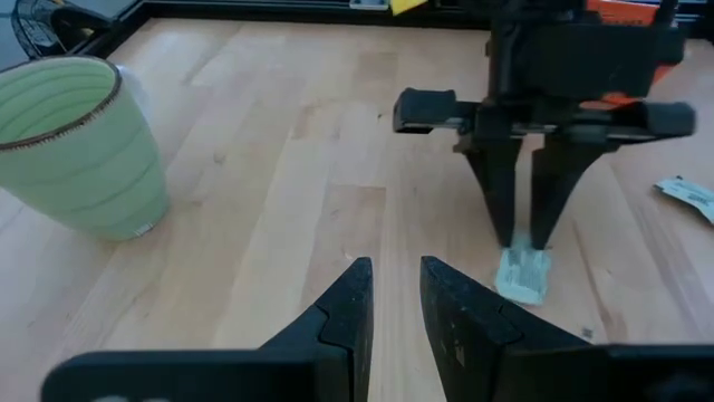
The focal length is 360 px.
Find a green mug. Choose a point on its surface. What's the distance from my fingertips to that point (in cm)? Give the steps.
Where the fingertips would meet: pixel (393, 268), depth ≈ 11.0 cm
Green mug: pixel (80, 163), depth ≈ 19.3 cm
Forward = object depth - fingertip depth = 19.3 - 11.0 = 8.3 cm
Right of the fingertips ≈ -16.1 cm
Down from the fingertips ≈ -4.1 cm
Straight-line distance = √(forward² + right² + down²) = √(8.3² + (-16.1)² + (-4.1)²) = 18.6 cm
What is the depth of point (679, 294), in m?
0.229
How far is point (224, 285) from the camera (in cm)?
23.8
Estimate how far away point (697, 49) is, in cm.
42.3
